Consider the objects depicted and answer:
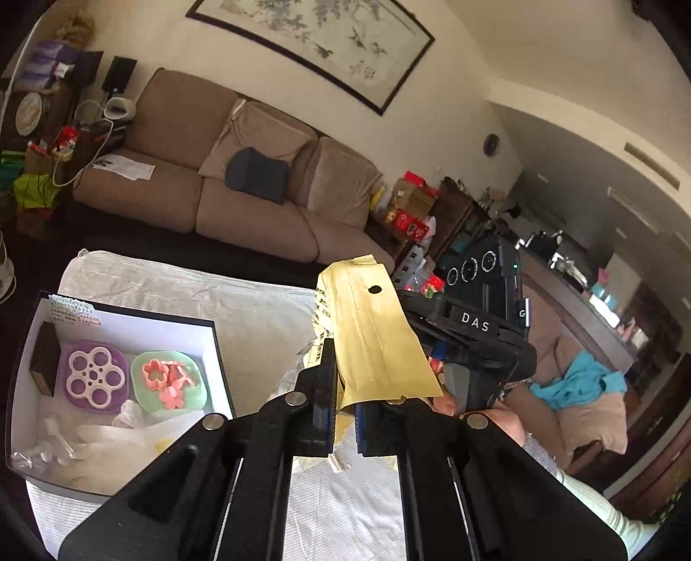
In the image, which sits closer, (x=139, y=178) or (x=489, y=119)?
(x=139, y=178)

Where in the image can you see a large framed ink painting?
(315,41)

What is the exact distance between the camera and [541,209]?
3.107 meters

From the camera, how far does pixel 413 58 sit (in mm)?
1599

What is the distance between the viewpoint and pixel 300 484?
345mm

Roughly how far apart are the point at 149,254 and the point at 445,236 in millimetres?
2511

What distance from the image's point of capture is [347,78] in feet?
5.120

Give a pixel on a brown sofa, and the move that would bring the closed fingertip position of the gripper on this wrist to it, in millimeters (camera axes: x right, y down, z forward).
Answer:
(214, 165), offset (-706, -652, 1119)

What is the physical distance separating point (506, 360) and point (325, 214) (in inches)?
66.71

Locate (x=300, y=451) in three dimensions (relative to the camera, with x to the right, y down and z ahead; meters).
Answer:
(-0.012, 0.050, 0.064)

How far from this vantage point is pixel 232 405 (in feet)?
1.015

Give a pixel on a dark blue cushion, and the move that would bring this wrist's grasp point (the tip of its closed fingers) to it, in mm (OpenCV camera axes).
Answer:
(255,172), offset (-480, -612, 1187)

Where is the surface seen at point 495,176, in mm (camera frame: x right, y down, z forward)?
(2057, -1380, 2996)

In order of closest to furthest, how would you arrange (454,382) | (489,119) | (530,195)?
(454,382), (489,119), (530,195)

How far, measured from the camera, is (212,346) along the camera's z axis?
389mm

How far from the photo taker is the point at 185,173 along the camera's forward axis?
3.772 feet

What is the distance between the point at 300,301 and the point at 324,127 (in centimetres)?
152.3

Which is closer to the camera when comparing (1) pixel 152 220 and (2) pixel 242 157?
(1) pixel 152 220

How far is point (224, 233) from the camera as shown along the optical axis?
3.487ft

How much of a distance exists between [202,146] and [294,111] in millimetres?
720
